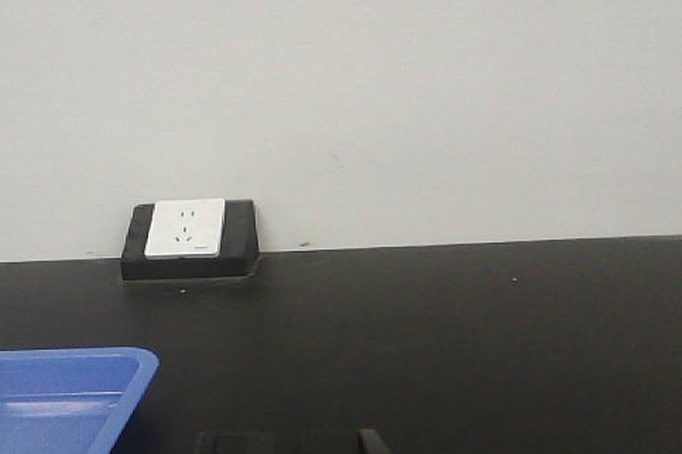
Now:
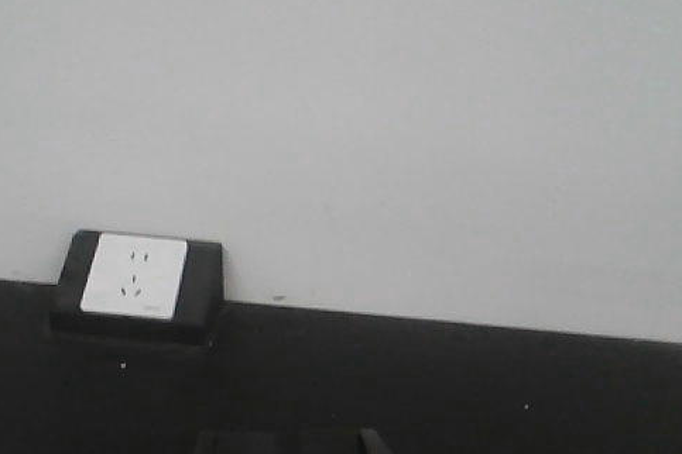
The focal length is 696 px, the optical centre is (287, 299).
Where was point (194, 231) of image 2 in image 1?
[230, 194]
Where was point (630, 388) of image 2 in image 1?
[607, 261]
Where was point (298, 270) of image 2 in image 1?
[319, 216]
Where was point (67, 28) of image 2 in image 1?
[119, 41]
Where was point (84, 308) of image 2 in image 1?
[147, 254]
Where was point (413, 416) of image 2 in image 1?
[421, 292]
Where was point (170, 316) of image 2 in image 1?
[216, 252]
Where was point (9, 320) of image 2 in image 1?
[88, 277]
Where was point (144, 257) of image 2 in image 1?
[191, 213]
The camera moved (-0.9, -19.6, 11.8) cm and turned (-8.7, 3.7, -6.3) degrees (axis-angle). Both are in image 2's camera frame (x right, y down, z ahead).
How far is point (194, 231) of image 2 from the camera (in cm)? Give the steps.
In image 1: (230, 194)
Lens distortion: small
Corrected for the turn = (230, 194) rotated by (8.7, -3.7, 6.3) degrees = (200, 73)
Parallax in y = 73 - 231 = -158 px
Pixels from centre = 73 - 299 = -226 px
Depth = (focal length × move down - pixels from centre × move ahead) / parallax = (696 × (-19.6) - (-226) × 11.8) / (-158) = (-13641.6 - (-2666.8)) / (-158) = -10974.8 / (-158) = 69.5 cm
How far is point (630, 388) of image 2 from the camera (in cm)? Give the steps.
In image 1: (607, 261)
Lens distortion: small
Corrected for the turn = (607, 261) rotated by (8.7, -3.7, 6.3) degrees = (567, 189)
Parallax in y = 189 - 388 = -199 px
Pixels from centre = 189 - 299 = -110 px
Depth = (focal length × move down - pixels from centre × move ahead) / parallax = (696 × (-19.6) - (-110) × 11.8) / (-199) = (-13641.6 - (-1298)) / (-199) = -12343.6 / (-199) = 62.0 cm
